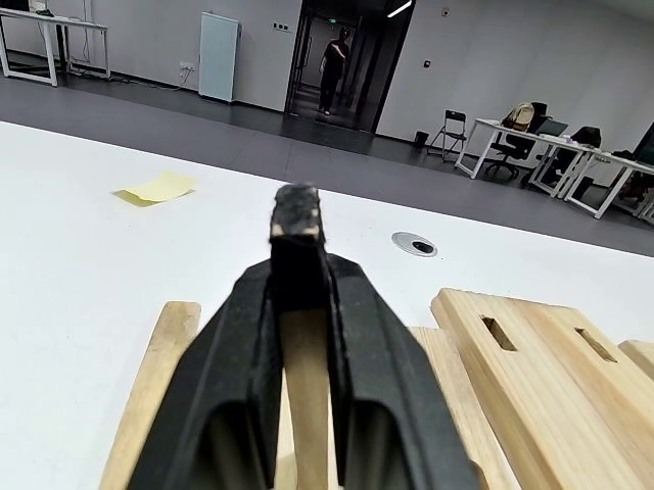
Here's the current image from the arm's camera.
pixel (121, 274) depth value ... 0.25 meters
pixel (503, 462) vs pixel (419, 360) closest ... Pixel (419, 360)
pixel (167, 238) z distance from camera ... 0.30 meters
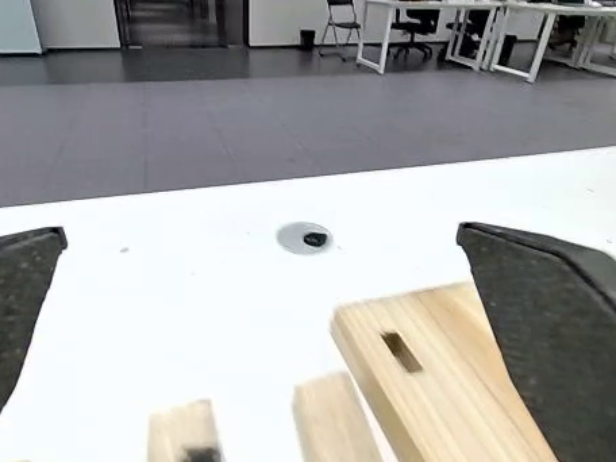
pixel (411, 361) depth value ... 0.30 meters
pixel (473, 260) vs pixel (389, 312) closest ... Pixel (473, 260)
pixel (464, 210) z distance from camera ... 0.55 meters
